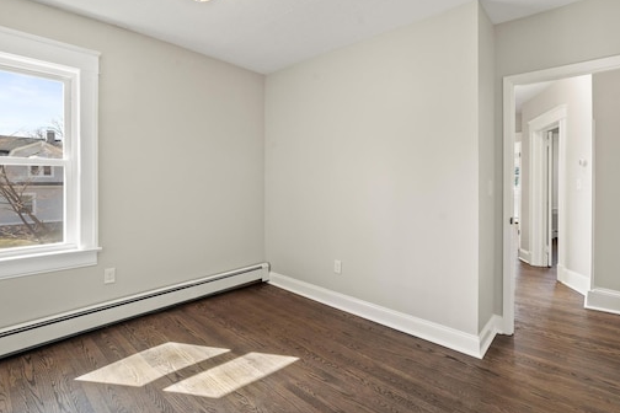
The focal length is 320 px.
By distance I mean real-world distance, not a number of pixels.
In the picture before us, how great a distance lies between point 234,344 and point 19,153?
2.23 meters

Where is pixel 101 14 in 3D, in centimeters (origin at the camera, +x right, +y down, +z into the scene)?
(-170, -157, 255)

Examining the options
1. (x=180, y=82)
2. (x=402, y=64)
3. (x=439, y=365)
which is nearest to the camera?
(x=439, y=365)

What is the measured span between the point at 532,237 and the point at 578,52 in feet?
11.2

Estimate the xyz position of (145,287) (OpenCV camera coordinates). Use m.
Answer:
(-1.56, 0.76, 3.15)

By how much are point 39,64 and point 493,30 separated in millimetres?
3703

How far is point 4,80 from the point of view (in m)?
2.39

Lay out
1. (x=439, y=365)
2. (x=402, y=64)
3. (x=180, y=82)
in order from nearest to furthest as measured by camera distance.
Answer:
1. (x=439, y=365)
2. (x=402, y=64)
3. (x=180, y=82)

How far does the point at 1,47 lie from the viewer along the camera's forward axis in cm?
225

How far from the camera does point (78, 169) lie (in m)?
2.69

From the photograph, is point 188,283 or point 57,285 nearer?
point 57,285

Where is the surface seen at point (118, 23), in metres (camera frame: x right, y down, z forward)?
(-1.66, -1.59, 2.72)

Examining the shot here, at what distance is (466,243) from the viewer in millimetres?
2447

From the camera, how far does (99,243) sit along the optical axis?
9.28 feet

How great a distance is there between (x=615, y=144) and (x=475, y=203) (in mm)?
2022

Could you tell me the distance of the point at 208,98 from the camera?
11.4 feet

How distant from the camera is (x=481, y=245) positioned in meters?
2.45

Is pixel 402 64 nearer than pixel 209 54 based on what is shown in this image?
Yes

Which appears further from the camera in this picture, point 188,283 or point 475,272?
point 188,283

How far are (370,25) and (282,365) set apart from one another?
110 inches

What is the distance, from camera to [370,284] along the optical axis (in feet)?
10.2

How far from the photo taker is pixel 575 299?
3510 mm

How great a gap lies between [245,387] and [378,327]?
130 centimetres
